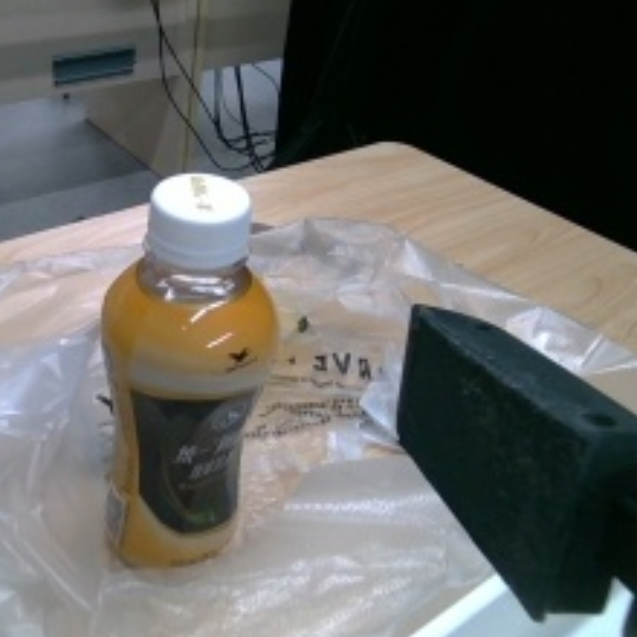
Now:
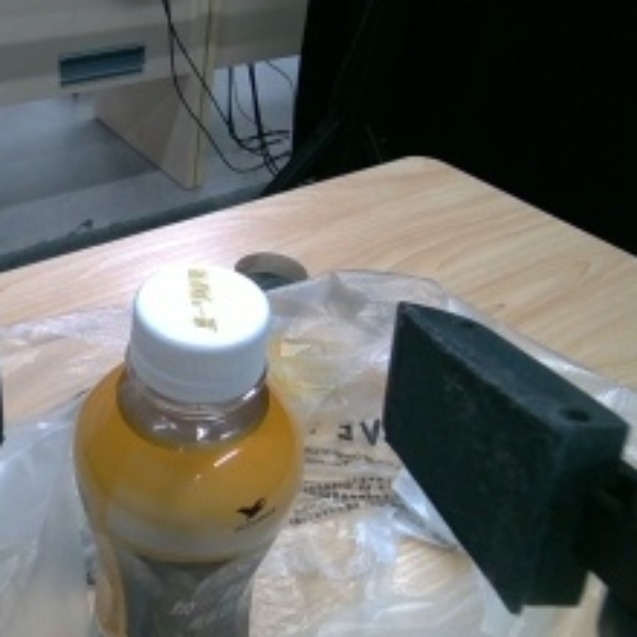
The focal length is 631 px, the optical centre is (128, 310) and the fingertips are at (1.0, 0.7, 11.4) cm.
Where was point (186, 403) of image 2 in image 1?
[190, 271]
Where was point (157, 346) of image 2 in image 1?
[170, 224]
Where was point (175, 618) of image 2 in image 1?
[179, 466]
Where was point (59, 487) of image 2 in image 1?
[79, 389]
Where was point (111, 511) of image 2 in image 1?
[131, 366]
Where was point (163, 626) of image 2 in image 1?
[169, 476]
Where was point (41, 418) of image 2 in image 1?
[63, 336]
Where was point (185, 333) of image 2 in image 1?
[191, 214]
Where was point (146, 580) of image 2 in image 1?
[156, 425]
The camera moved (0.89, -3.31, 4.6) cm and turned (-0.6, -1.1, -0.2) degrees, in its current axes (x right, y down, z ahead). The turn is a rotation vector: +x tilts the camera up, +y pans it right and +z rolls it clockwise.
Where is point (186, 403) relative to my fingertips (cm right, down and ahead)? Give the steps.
In image 1: (190, 271)
Lens distortion: small
Without the rotation = (190, 271) rotated by (0.6, 1.1, 0.2) degrees = (202, 265)
Disparity in y = 265 - 403 = -138 px
Pixels from centre = 265 - 310 = -45 px
Depth = (focal length * move down - pixels from centre * move ahead) / disparity = (631 * (-3.31) - (-45) * 4.6) / (-138) = (-2088.61 - (-207)) / (-138) = -1881.61 / (-138) = 13.6 cm
Right of the camera = (x - centre x) * depth / focal length = (186 - 128) * 13.6 / 631 = 1.3 cm
Down from the camera = (y - centre y) * depth / focal length = (403 - 310) * 13.6 / 631 = 2.0 cm
From the fingertips = (right, down, depth) - fingertips = (1.3, 2.0, 13.6) - (1.0, 0.7, 11.4) = (0.3, 1.3, 2.2) cm
If I closed now, would that point be between the fingertips? no
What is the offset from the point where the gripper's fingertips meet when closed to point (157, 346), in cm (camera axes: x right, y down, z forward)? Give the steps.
In image 1: (170, 224)
Lens distortion: small
Without the rotation = (170, 224) rotated by (0.6, 1.1, 0.2) degrees = (183, 217)
Disparity in y = 217 - 346 = -129 px
Pixels from centre = 217 - 310 = -93 px
Depth = (focal length * move down - pixels from centre * move ahead) / disparity = (631 * (-3.31) - (-93) * 4.6) / (-129) = (-2088.61 - (-427.8)) / (-129) = -1660.81 / (-129) = 12.9 cm
Right of the camera = (x - centre x) * depth / focal length = (157 - 128) * 12.9 / 631 = 0.6 cm
Down from the camera = (y - centre y) * depth / focal length = (346 - 310) * 12.9 / 631 = 0.7 cm
From the fingertips = (right, down, depth) - fingertips = (0.6, 0.7, 12.9) - (1.0, 0.7, 11.4) = (-0.4, 0.0, 1.5) cm
If I closed now, would that point be between the fingertips? maybe
